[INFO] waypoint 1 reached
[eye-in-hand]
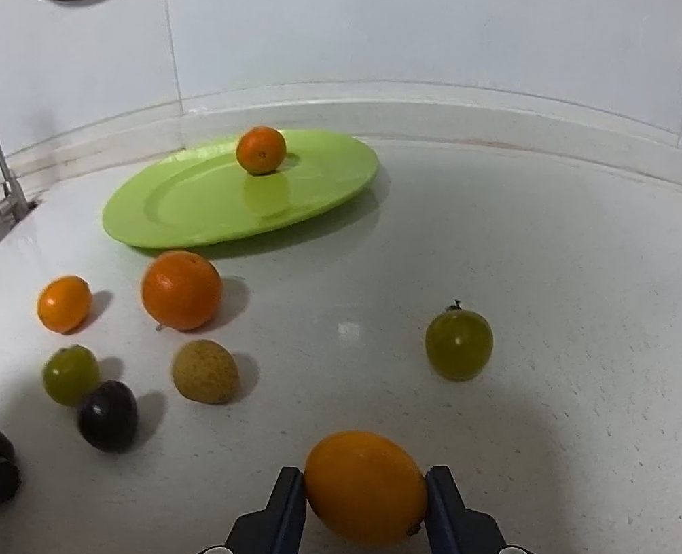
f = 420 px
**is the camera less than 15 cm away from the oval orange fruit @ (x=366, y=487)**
Yes

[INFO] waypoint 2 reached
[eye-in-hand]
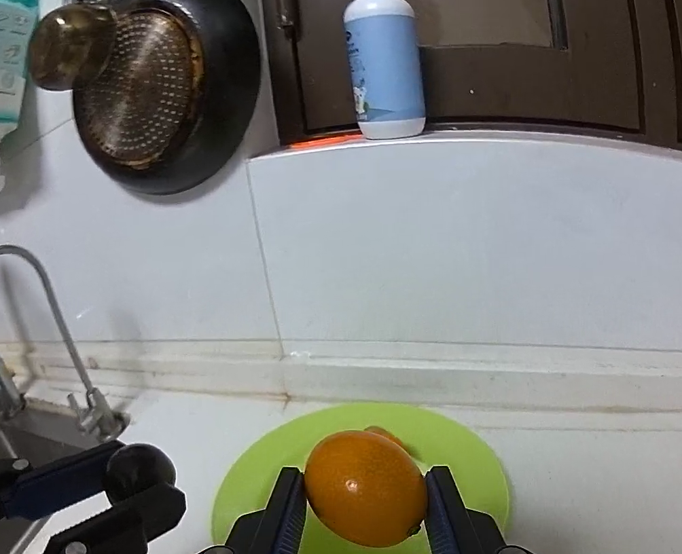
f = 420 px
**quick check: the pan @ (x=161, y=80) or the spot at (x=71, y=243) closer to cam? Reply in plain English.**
For the pan @ (x=161, y=80) versus the spot at (x=71, y=243), closer to the camera is the pan @ (x=161, y=80).

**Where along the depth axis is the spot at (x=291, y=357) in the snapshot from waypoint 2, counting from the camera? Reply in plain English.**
The distance from the camera to the spot at (x=291, y=357) in the snapshot from waypoint 2 is 42.4 cm.

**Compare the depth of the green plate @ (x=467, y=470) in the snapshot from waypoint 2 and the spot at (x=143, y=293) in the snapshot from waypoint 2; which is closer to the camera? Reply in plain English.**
Out of the green plate @ (x=467, y=470) in the snapshot from waypoint 2 and the spot at (x=143, y=293) in the snapshot from waypoint 2, closest to the camera is the green plate @ (x=467, y=470) in the snapshot from waypoint 2.

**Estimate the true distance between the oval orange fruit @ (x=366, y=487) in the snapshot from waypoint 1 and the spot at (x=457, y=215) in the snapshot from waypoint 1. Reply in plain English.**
The direct distance between the oval orange fruit @ (x=366, y=487) in the snapshot from waypoint 1 and the spot at (x=457, y=215) in the snapshot from waypoint 1 works out to 22.2 cm.

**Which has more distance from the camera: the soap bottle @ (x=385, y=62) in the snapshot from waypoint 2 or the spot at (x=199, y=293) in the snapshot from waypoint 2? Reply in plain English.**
Of the spot at (x=199, y=293) in the snapshot from waypoint 2 and the soap bottle @ (x=385, y=62) in the snapshot from waypoint 2, the camera is farther from the spot at (x=199, y=293) in the snapshot from waypoint 2.

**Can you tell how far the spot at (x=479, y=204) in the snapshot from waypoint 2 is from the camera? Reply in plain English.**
The camera sees the spot at (x=479, y=204) in the snapshot from waypoint 2 at a depth of 32.6 cm.

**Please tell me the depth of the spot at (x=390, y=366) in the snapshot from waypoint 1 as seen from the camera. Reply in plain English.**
The estimated depth of the spot at (x=390, y=366) in the snapshot from waypoint 1 from the camera is 17.3 cm.

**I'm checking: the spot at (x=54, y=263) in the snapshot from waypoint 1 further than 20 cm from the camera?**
Yes

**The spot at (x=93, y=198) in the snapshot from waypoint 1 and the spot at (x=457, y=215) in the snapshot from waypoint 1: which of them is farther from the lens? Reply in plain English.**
Between the spot at (x=93, y=198) in the snapshot from waypoint 1 and the spot at (x=457, y=215) in the snapshot from waypoint 1, the more distant from the lens is the spot at (x=93, y=198) in the snapshot from waypoint 1.

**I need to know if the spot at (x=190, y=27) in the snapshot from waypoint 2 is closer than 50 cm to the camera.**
Yes

